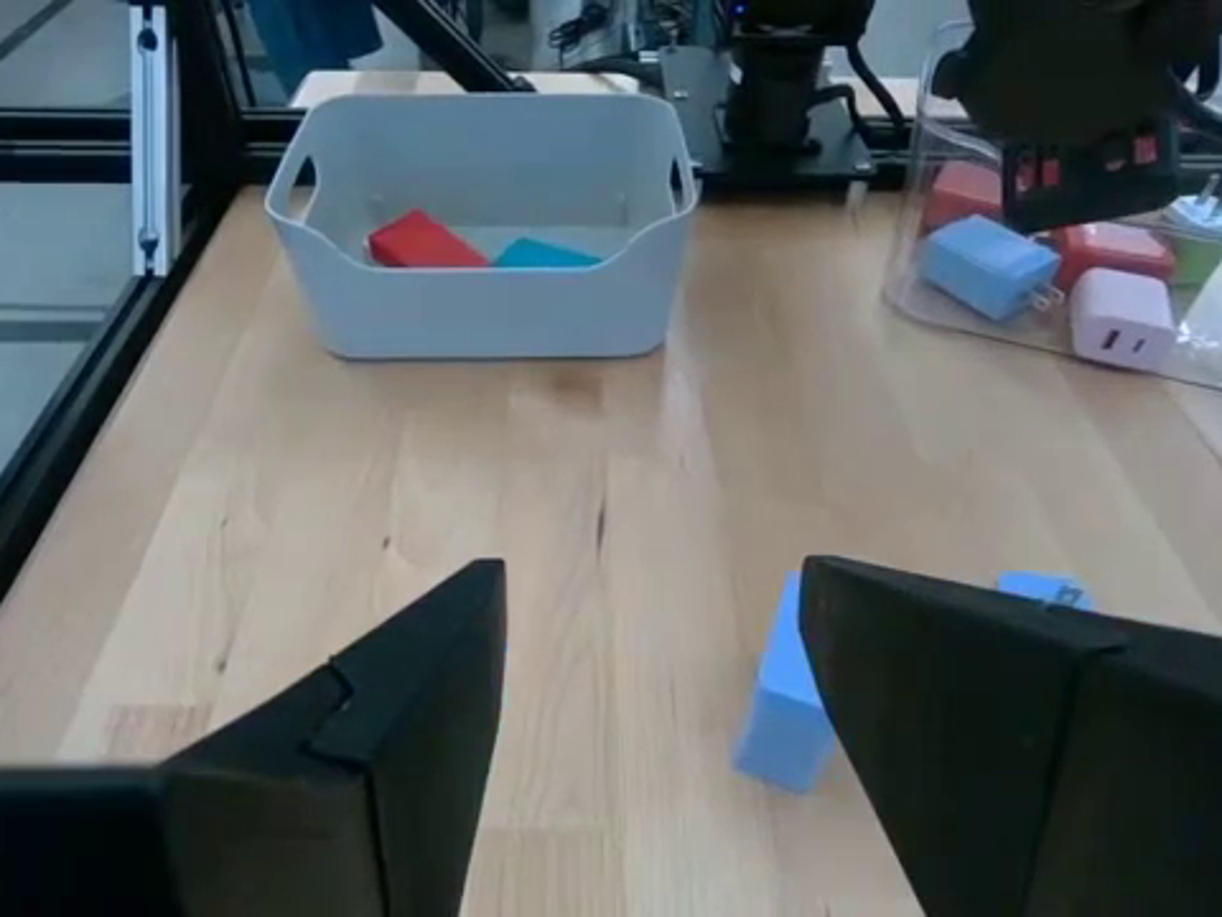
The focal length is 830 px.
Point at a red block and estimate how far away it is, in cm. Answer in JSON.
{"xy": [1113, 245], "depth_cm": 44.3}
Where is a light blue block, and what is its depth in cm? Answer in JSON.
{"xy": [983, 263], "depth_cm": 43.6}
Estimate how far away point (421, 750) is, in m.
0.069
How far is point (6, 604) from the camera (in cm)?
31.6
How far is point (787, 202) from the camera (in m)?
0.539
